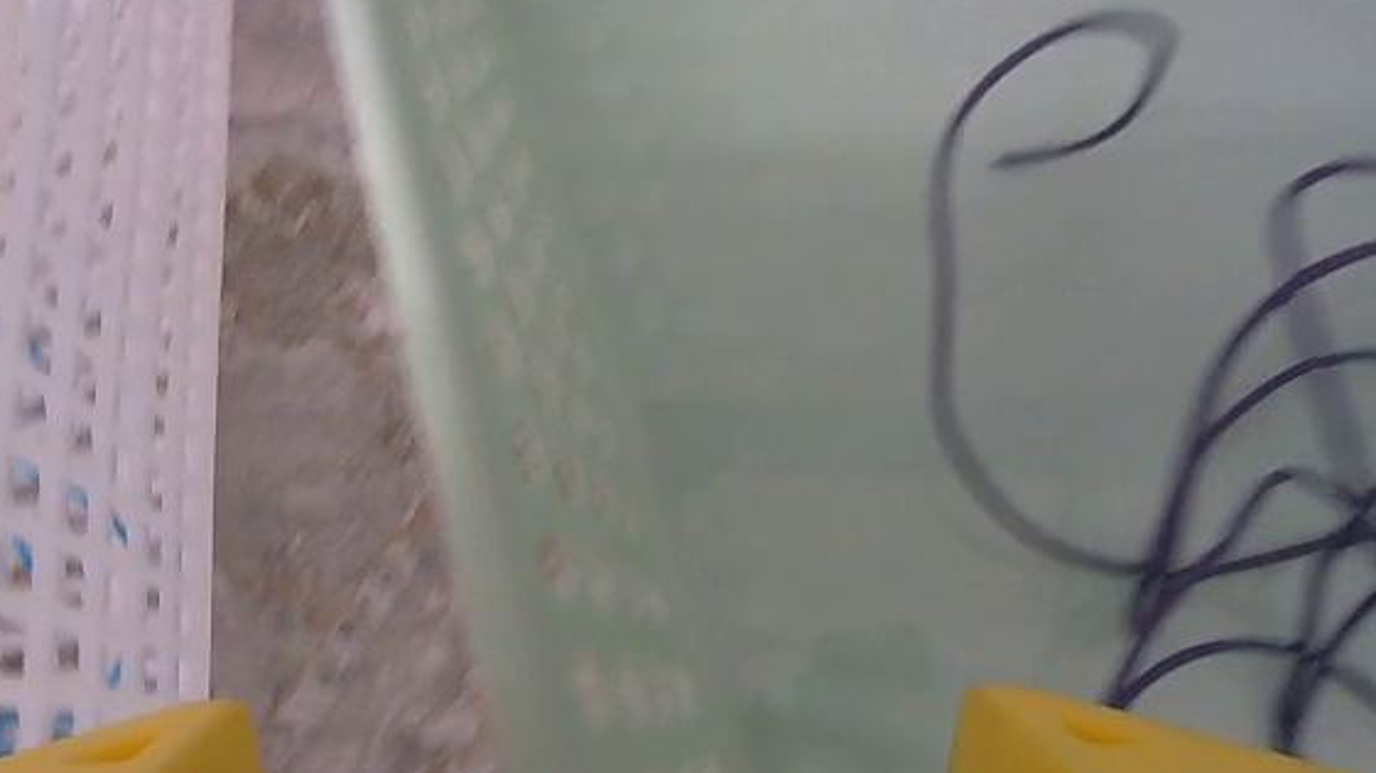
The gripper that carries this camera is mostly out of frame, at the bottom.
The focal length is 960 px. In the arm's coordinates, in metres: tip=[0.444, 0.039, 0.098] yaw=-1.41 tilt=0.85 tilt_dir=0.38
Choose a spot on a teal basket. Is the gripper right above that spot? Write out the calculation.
Teal basket: at (665, 33)
Spot straight below the gripper: (707, 744)
Gap right in the picture ≈ 0.000 m
Gap up in the picture ≈ 0.148 m
Picture right, in the arm's axes = (cos(yaw), sin(yaw)) = (cos(-1.41), sin(-1.41)) = (0.160, -0.987)
Picture up, in the arm's axes = (-sin(yaw), cos(yaw)) = (0.987, 0.160)
Move = gap right × picture right + gap up × picture up = 0.000 × (0.160, -0.987) + 0.148 × (0.987, 0.160) = (0.146, 0.024) m
Target = tip + move = (0.444, 0.039) + (0.146, 0.024) = (0.590, 0.063) m
Length of the move = √(0.146² + 0.024²) = 0.148 m
Lined up (within 0.02 m)? 0.148 ≥ 0.02, so no
